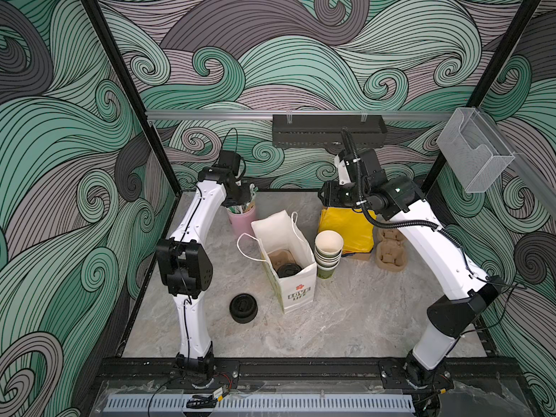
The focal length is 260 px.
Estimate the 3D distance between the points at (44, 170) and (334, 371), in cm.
91.3
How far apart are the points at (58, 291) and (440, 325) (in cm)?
86.7
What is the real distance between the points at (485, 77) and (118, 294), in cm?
140.8
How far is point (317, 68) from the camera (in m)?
0.857
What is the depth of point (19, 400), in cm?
54.1
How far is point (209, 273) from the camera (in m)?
0.588
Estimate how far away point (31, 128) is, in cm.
56.6
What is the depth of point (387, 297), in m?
0.902
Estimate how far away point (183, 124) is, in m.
1.018
